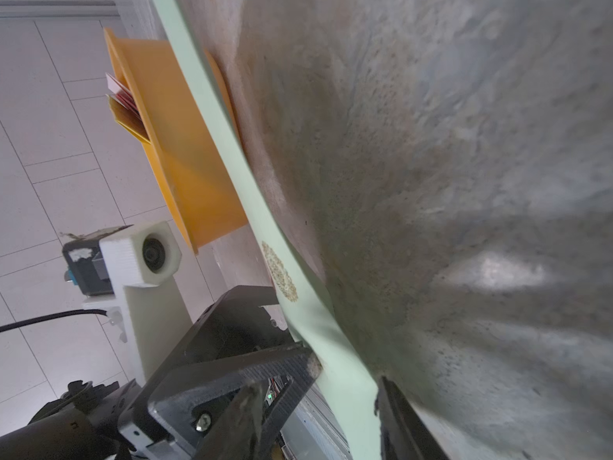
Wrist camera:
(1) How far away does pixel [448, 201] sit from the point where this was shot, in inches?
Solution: That's 3.3 inches.
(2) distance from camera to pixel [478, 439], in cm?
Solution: Approximately 10.4 centimeters.
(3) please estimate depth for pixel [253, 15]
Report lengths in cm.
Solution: It's about 14.3 centimeters away.
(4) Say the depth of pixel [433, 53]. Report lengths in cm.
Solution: Around 7.3 centimeters.
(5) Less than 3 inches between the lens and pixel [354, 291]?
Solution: No.
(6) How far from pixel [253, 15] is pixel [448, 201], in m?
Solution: Looks like 0.135 meters.
